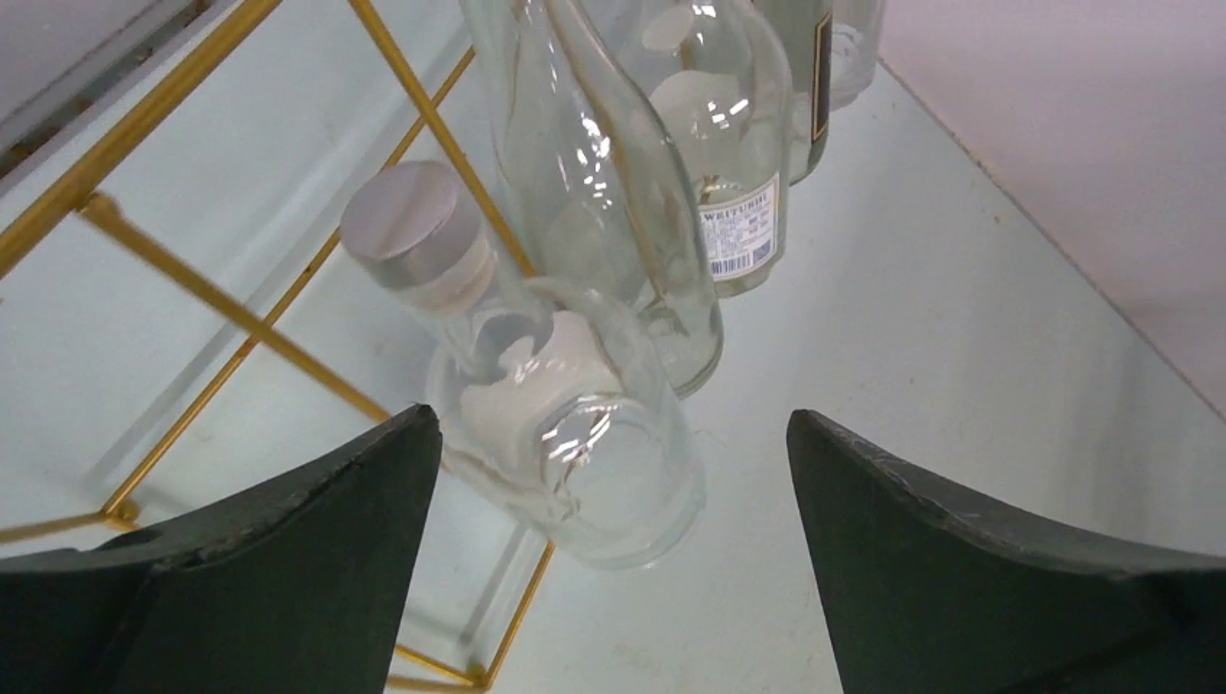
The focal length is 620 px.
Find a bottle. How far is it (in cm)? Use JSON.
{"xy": [597, 195], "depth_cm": 25.0}
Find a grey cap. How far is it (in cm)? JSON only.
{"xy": [411, 217], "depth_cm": 15.0}
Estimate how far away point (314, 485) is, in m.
0.096
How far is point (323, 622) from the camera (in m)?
0.092
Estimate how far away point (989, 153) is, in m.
0.606
